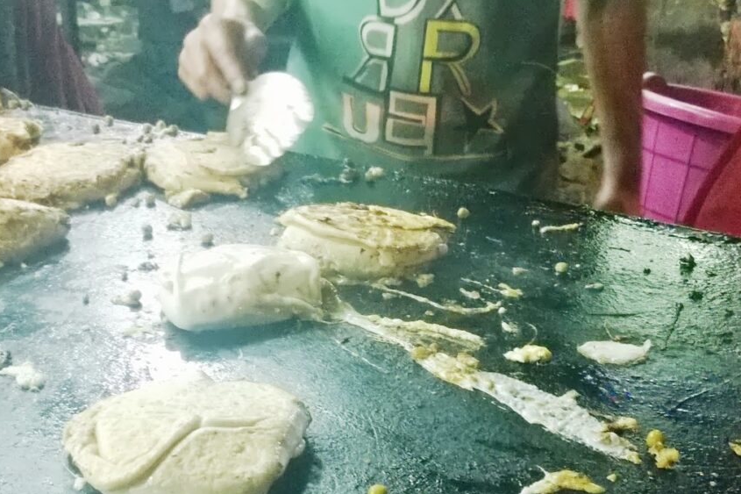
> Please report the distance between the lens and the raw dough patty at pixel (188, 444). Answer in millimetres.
635
